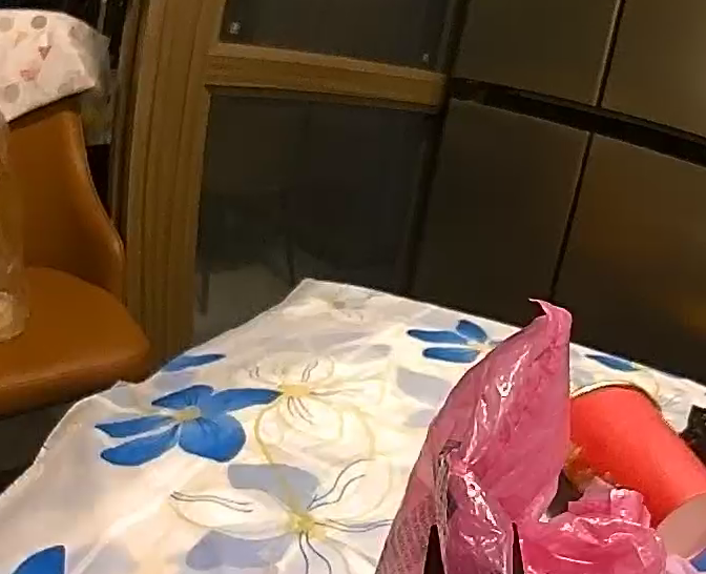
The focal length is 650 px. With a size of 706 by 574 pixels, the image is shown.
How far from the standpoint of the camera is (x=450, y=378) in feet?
1.344

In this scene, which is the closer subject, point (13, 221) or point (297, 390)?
point (297, 390)

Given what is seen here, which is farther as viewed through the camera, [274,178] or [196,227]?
[274,178]

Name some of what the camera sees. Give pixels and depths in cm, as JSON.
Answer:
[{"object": "steel fridge", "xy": [648, 67], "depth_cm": 88.0}, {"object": "flowered tablecloth", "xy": [82, 517], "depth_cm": 24.6}, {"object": "orange chair", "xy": [70, 321], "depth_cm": 87.6}, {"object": "pink plastic bag", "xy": [492, 444], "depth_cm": 10.5}]

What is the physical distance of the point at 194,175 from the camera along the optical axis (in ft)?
3.418

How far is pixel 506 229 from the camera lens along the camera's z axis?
3.747ft

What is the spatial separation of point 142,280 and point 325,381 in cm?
74.3

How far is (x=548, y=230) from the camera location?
1.064 meters

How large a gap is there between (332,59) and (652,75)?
0.552m

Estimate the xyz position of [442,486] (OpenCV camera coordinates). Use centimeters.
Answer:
(1.4, 3.1, 9.6)

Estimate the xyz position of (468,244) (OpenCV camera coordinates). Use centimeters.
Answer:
(22.0, -8.4, 122.9)

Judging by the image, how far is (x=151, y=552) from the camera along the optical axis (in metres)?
0.228

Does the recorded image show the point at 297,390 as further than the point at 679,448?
Yes

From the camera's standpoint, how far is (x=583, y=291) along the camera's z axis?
1.019m

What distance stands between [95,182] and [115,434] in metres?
0.855

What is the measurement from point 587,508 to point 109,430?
26.6 cm

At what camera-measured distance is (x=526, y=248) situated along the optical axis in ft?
3.639

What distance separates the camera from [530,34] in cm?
106.1
